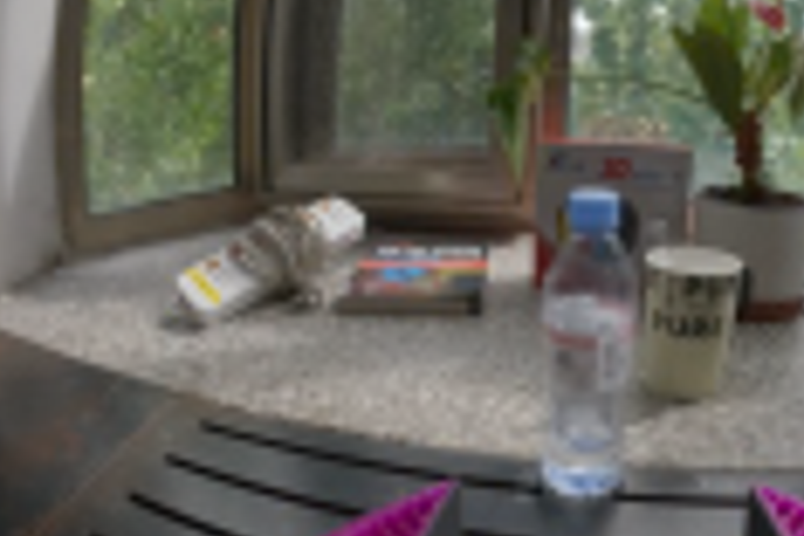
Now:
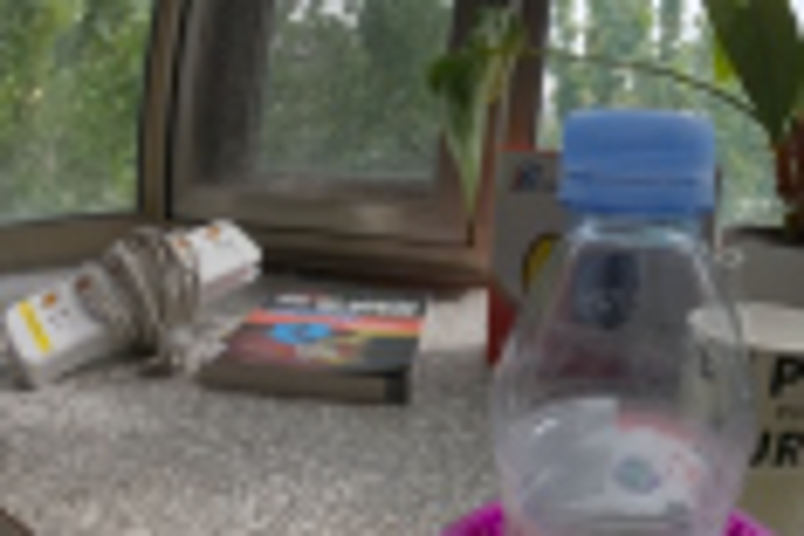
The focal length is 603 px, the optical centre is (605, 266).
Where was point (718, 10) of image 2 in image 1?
[684, 41]
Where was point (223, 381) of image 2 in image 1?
[352, 309]
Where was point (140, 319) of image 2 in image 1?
[286, 273]
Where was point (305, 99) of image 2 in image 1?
[379, 91]
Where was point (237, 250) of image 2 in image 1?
[346, 217]
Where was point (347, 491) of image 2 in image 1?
[451, 365]
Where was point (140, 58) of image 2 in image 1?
[228, 62]
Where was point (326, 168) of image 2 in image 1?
[400, 145]
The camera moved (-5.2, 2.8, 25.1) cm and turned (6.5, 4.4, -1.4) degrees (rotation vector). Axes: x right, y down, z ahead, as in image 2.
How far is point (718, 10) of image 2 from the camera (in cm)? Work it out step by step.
In image 1: (684, 41)
Lens distortion: too large to triangulate
Depth ≈ 49.5 cm
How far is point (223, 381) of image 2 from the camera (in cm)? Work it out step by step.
In image 1: (352, 309)
Lens distortion: too large to triangulate
Depth ≈ 42.7 cm
